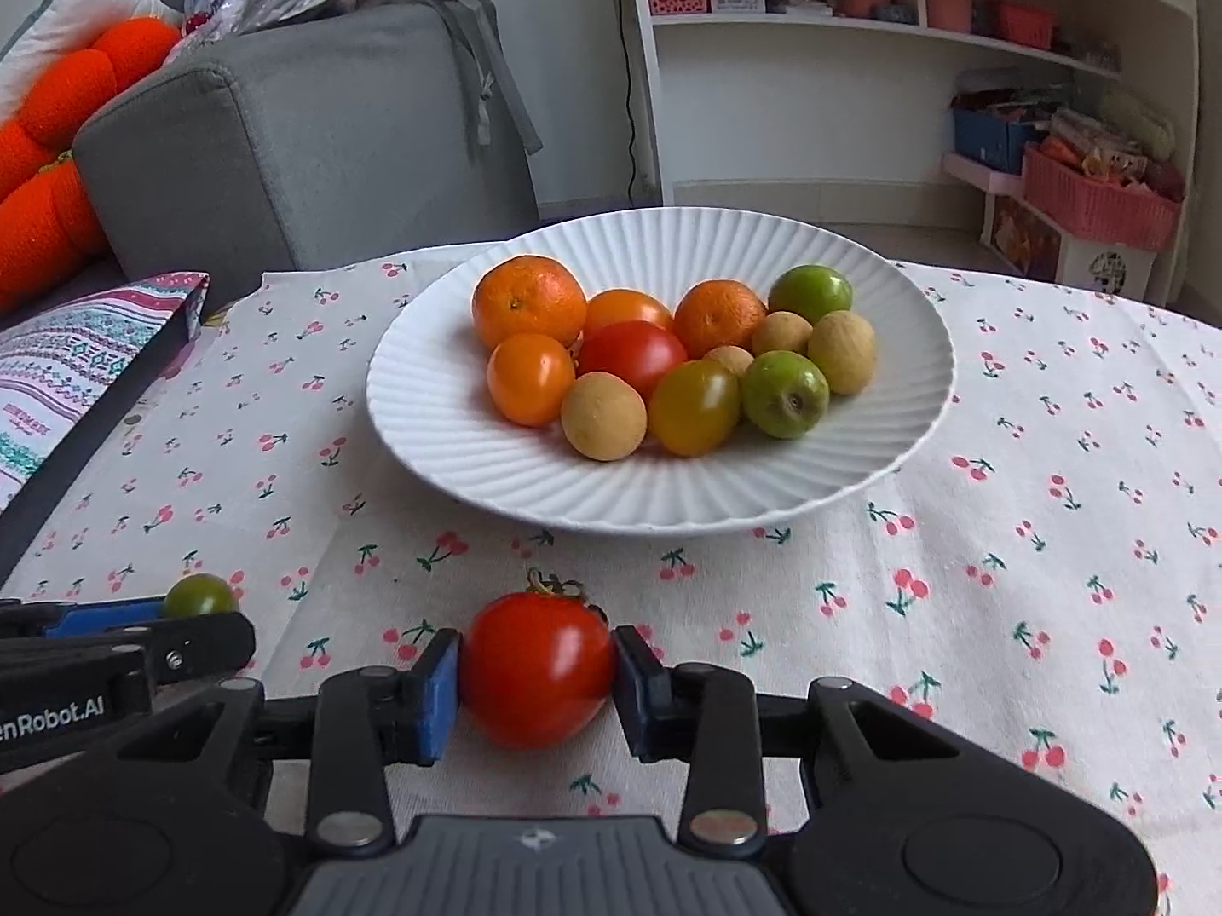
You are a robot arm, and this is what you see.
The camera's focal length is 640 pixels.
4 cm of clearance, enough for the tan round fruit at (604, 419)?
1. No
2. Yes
2. Yes
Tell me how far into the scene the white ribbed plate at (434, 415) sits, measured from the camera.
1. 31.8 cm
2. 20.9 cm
2. 20.9 cm
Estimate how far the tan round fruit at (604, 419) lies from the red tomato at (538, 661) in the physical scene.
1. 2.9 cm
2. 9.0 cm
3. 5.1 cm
2. 9.0 cm
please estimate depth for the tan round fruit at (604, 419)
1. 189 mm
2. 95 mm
1. 189 mm
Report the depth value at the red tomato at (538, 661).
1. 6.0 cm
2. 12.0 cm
2. 12.0 cm
